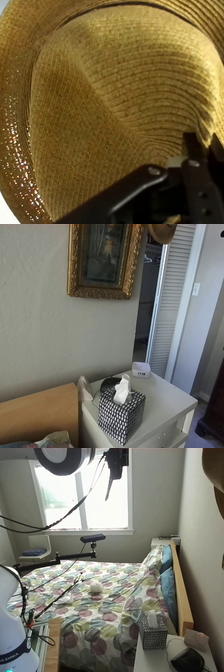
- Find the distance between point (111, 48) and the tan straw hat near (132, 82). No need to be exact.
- 1 inch
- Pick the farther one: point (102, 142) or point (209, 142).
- Point (102, 142)
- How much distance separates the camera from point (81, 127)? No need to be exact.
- 7 inches
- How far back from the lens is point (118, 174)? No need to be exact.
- 7 inches
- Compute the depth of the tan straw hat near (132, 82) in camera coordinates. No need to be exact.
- 6 inches
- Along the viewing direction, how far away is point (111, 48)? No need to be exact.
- 7 inches
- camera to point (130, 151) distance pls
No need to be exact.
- 7 inches
